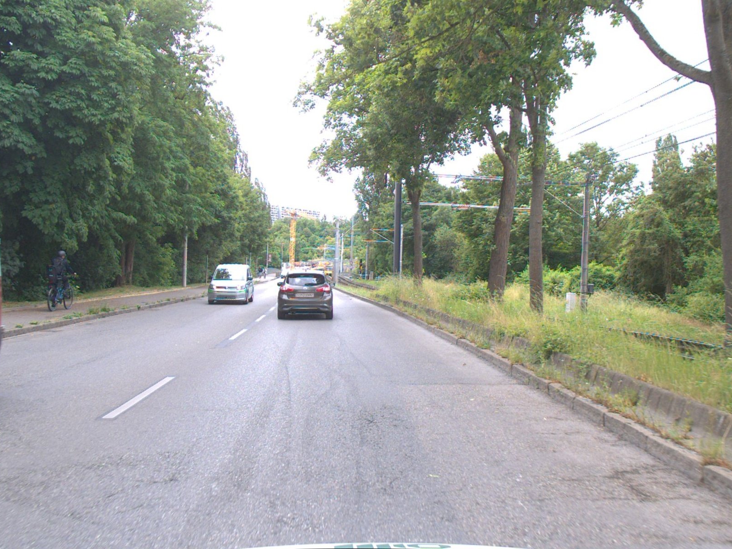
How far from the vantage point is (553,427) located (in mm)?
7388

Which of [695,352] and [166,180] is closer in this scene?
[695,352]

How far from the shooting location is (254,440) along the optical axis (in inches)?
265

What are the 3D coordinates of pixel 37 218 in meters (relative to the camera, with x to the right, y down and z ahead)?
(-10.40, -1.69, 23.21)

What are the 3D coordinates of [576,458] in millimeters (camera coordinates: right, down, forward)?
(1749, 1454, 6172)

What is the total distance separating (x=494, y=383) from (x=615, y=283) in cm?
4037

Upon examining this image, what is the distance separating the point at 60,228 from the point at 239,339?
13.1m

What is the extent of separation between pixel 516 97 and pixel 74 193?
19.3m

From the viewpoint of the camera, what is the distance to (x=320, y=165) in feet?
103

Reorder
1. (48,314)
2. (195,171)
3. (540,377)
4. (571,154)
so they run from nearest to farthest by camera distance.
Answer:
(540,377) → (48,314) → (195,171) → (571,154)

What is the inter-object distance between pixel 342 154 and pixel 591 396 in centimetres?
2826

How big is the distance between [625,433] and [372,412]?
8.70 ft

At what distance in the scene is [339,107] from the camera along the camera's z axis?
29.9 metres

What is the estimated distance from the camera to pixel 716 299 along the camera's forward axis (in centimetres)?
3307

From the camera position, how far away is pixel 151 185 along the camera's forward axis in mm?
33840

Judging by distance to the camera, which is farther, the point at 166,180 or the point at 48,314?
the point at 166,180

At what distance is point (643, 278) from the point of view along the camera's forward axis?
42.3 meters

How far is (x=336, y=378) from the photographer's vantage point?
10.6 m

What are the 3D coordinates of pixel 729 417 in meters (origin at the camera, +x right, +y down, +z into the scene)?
(2.97, 1.11, 6.09)

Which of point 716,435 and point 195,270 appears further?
point 195,270

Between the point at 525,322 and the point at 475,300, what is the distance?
6808 mm

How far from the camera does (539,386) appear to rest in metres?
9.97

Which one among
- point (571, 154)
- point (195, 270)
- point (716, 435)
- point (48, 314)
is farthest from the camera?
point (571, 154)
